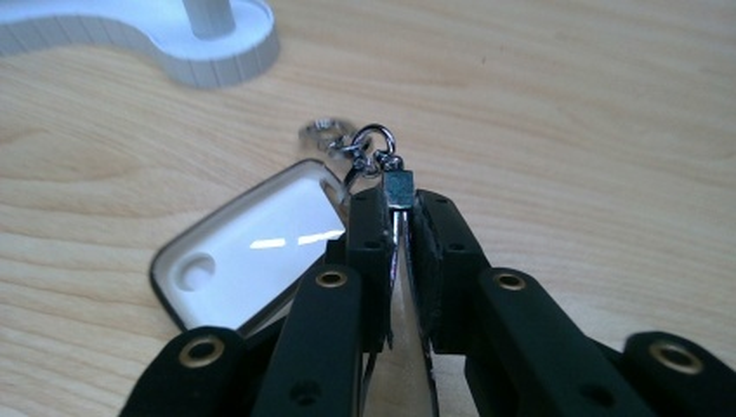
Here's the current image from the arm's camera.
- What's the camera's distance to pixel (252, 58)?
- 0.174 metres.
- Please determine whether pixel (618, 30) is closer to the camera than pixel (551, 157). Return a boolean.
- False
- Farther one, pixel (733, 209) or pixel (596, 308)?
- Pixel (733, 209).
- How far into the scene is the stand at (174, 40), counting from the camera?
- 0.172 metres.
